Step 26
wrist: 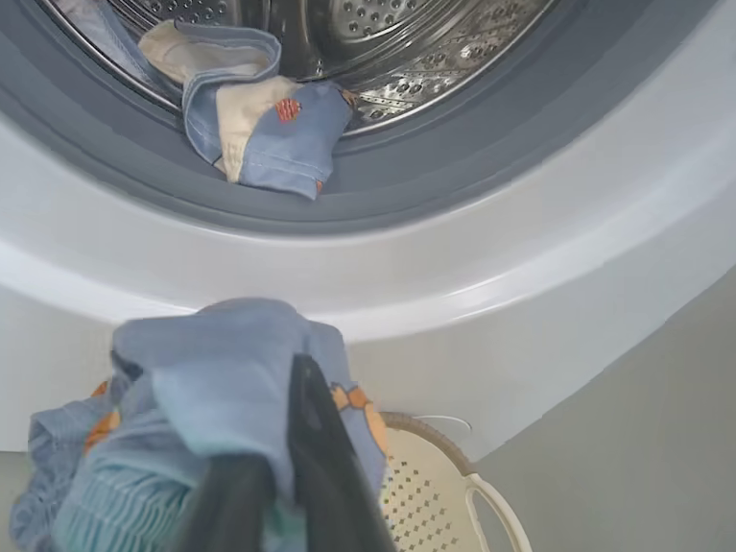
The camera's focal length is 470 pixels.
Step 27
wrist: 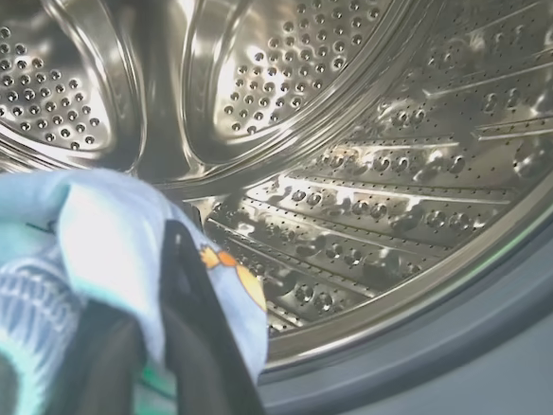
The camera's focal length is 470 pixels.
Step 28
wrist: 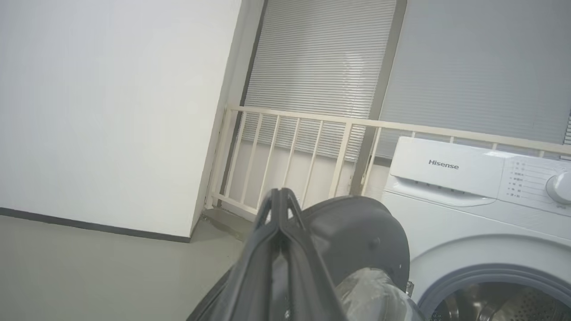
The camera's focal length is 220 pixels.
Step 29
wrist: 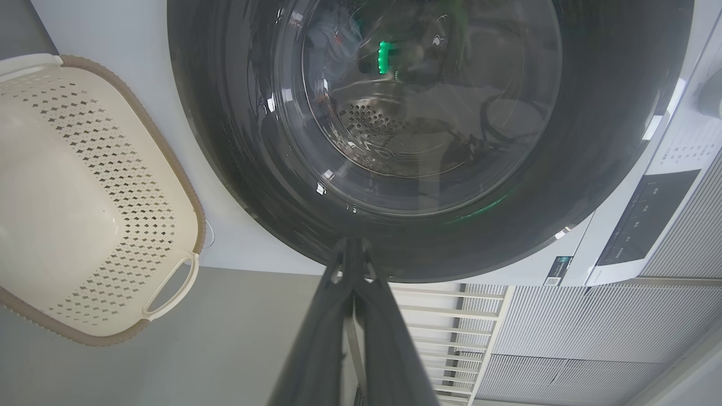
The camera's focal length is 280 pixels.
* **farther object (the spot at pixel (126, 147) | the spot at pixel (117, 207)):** spot at pixel (117, 207)
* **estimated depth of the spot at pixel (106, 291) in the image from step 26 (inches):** 9.4
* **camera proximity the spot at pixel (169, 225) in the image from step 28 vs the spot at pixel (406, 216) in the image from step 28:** spot at pixel (406, 216) in the image from step 28
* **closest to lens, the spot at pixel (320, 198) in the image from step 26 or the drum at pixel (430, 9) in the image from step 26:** spot at pixel (320, 198) in the image from step 26
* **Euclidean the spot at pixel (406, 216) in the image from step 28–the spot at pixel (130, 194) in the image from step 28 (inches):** 52.2
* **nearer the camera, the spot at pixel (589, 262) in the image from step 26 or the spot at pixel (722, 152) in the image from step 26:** spot at pixel (722, 152) in the image from step 26
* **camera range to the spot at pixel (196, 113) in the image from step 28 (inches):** 49.1
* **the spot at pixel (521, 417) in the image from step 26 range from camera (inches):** 17.9
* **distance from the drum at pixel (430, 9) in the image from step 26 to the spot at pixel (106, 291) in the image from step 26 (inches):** 14.9
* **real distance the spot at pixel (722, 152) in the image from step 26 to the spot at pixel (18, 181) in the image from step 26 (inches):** 12.8
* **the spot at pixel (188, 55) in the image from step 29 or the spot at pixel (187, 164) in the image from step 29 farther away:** spot at pixel (187, 164) in the image from step 29
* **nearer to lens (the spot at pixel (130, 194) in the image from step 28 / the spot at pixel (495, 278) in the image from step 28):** spot at pixel (495, 278) in the image from step 28
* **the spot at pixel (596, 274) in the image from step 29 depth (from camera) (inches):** 14.2
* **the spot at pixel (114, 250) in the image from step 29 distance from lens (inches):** 15.8
